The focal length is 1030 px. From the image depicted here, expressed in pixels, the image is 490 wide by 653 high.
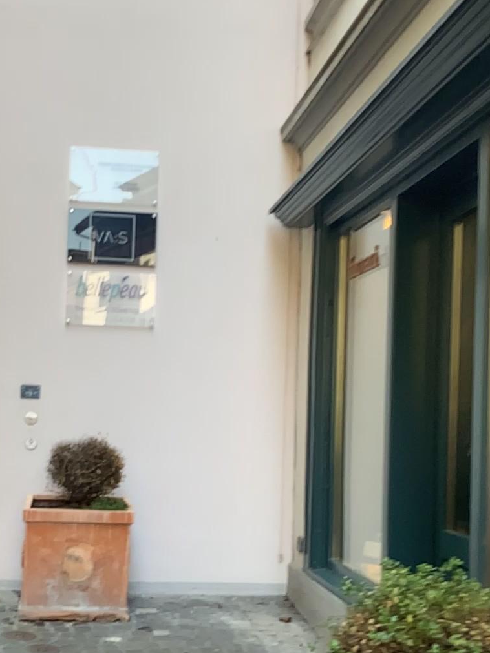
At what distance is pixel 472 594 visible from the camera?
1875 millimetres

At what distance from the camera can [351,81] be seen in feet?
15.4

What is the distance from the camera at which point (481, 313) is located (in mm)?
3380

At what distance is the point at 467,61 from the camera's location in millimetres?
3143

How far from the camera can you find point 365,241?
4.97m

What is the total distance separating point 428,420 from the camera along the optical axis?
4.34 m

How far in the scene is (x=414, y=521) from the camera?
4.39m
